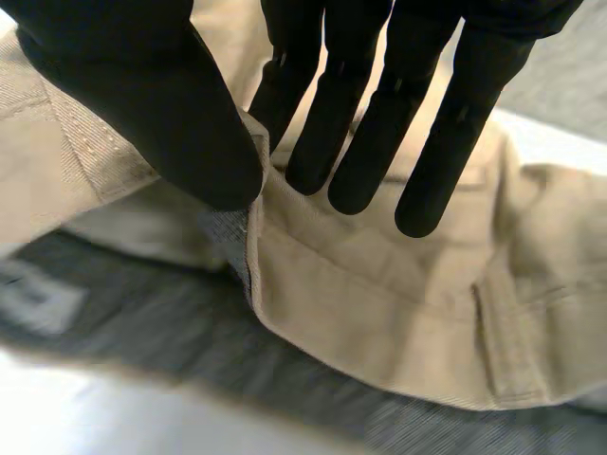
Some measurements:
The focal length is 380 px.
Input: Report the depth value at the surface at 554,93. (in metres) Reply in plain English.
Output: Close to 0.572 metres.
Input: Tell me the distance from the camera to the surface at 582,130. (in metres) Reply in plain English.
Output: Estimated at 0.572 metres.
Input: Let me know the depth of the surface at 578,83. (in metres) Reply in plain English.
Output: I'd estimate 0.553 metres.
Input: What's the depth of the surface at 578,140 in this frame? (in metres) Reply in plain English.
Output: The depth is 0.556 metres.
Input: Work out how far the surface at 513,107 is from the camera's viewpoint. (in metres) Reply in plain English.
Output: Around 0.607 metres.
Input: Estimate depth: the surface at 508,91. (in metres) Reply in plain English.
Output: Its depth is about 0.601 metres.
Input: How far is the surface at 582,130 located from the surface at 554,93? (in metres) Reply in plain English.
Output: It's about 0.072 metres.
